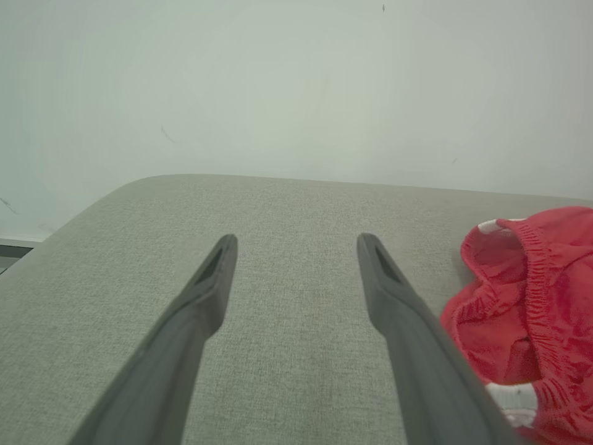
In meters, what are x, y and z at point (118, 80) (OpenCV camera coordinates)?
(-0.346, -0.278, 0.582)

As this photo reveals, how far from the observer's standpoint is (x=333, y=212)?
0.362 meters

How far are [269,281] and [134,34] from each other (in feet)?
1.825

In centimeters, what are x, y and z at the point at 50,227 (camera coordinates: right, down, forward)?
(-64.0, 1.2, 75.7)

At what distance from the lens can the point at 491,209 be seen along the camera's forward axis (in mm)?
386

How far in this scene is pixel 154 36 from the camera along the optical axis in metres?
0.543

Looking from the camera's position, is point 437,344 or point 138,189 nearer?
point 437,344

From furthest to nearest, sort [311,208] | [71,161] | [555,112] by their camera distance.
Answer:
[71,161] > [555,112] > [311,208]

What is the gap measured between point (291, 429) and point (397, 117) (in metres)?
0.556

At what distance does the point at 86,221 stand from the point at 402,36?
564mm

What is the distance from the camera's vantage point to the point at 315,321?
226 mm

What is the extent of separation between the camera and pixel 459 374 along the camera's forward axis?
0.198 ft

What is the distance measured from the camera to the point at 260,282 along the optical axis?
259 mm

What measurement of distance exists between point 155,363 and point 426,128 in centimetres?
62.7

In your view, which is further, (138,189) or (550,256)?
(138,189)

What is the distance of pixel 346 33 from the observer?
520mm

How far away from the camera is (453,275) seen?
0.266 meters

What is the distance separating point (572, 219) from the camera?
261mm

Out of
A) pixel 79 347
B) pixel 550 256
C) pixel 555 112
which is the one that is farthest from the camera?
pixel 555 112

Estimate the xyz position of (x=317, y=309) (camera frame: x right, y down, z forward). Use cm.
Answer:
(1.7, 7.0, 23.6)

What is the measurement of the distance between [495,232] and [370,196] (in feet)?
0.562

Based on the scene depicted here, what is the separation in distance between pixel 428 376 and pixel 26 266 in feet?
1.249

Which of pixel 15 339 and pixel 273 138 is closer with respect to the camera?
pixel 15 339
